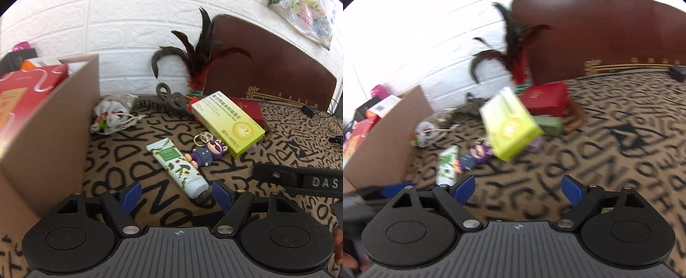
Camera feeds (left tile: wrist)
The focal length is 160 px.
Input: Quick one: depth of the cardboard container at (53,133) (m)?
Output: 0.097
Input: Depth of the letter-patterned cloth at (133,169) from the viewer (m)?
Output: 0.194
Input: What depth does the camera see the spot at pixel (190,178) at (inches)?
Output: 6.9
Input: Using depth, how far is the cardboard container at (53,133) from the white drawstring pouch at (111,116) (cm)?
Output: 12.3
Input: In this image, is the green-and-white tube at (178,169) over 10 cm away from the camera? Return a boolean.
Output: true
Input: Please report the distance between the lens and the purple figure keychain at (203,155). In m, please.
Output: 0.210
